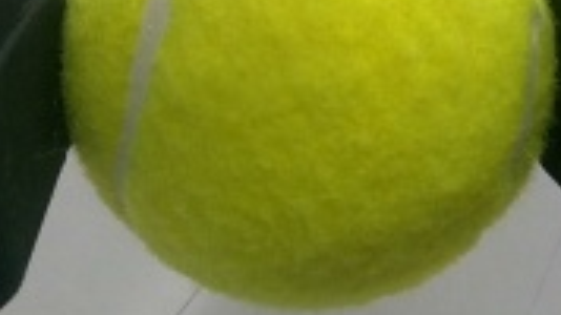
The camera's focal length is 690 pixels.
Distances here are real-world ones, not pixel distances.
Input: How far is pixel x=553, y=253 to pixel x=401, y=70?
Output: Roughly 21 centimeters
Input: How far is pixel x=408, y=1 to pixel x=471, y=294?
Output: Roughly 19 centimeters
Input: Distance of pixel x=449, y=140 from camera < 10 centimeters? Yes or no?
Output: Yes
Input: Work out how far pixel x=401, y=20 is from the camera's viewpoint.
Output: Roughly 7 centimeters
